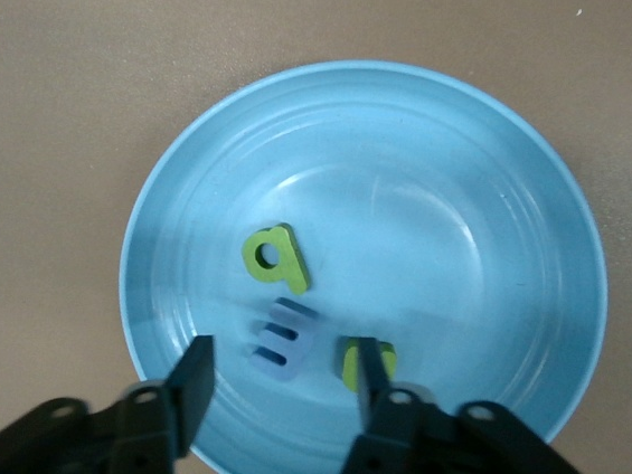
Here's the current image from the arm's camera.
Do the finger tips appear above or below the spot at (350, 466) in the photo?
The finger tips appear above the spot at (350, 466) in the photo.
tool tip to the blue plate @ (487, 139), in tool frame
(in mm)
Estimate: 79 millimetres to the right, 89 millimetres up and 11 millimetres forward.
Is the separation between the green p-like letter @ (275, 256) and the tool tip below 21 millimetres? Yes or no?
no
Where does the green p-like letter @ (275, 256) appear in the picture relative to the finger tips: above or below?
In the picture, the green p-like letter @ (275, 256) is above the finger tips.
